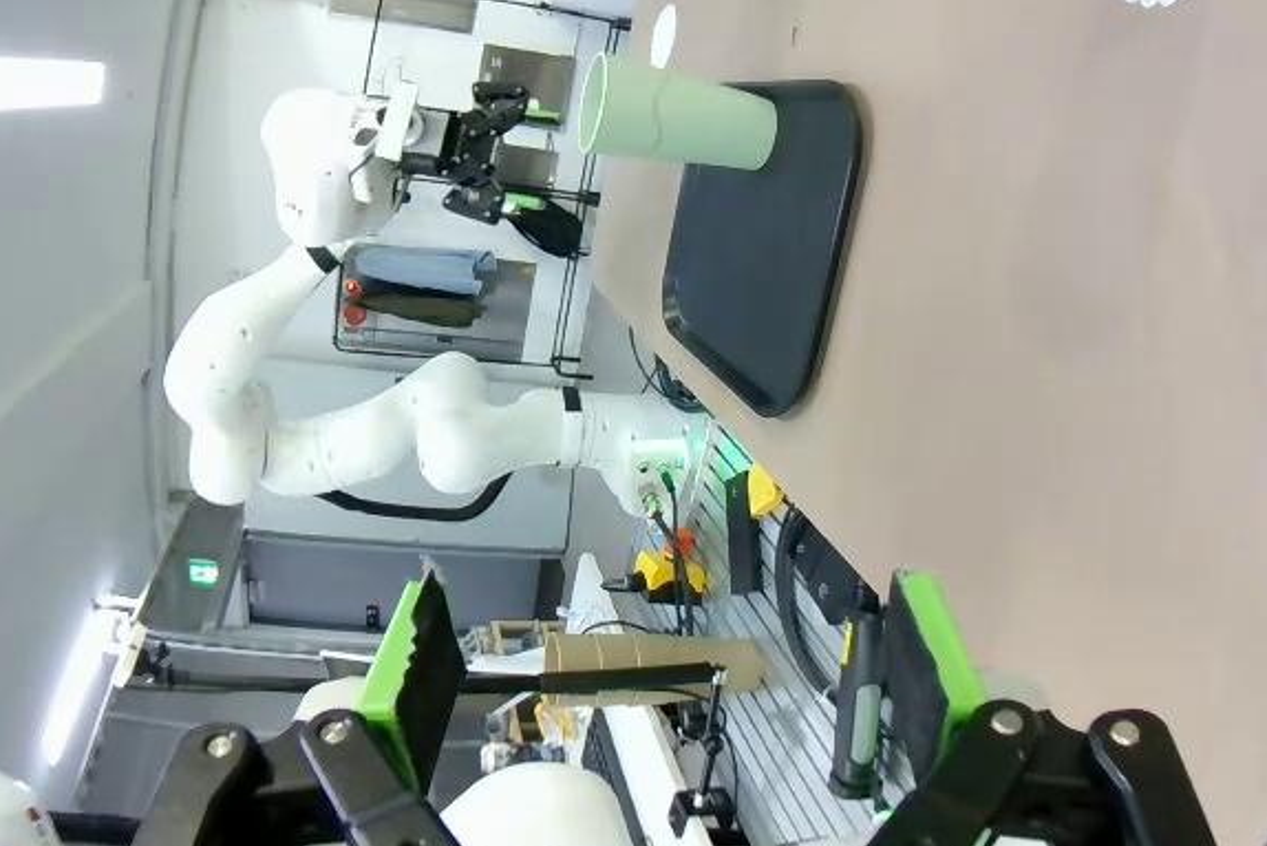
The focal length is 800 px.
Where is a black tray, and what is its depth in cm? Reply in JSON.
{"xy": [760, 235], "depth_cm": 68.4}
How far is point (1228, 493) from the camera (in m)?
0.26
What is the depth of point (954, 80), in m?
0.44
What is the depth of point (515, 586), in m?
5.26
